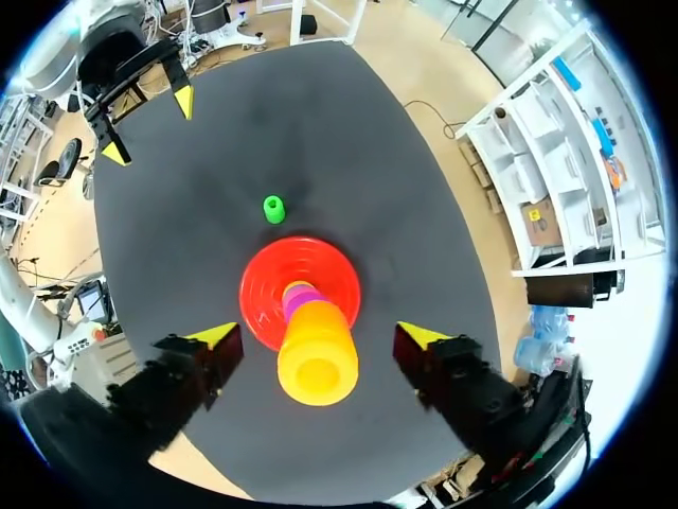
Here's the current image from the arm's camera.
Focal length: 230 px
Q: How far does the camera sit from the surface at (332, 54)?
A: It's 14.9 in away.
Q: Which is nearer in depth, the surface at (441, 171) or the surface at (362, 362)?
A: The nearer one is the surface at (362, 362).
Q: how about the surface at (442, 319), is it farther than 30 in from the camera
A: No.
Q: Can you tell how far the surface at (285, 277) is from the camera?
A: Around 11.6 in.
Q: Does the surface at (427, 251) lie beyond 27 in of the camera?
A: No.
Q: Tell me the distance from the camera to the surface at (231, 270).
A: I'd estimate 12.1 in.
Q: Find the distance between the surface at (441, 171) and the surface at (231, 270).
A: ~16.1 in
